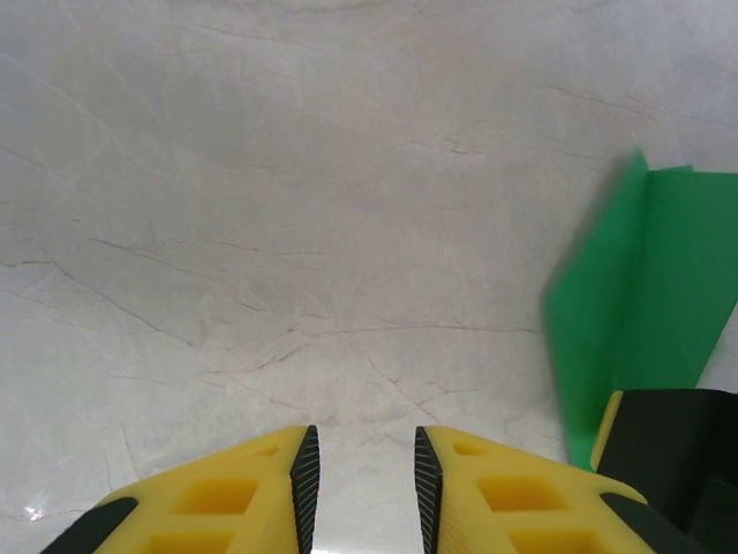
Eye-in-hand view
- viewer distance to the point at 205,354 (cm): 18
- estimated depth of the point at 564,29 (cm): 23
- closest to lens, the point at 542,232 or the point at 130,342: point at 130,342
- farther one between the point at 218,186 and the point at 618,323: point at 618,323
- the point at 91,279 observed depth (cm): 17
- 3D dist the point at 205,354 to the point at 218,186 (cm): 7
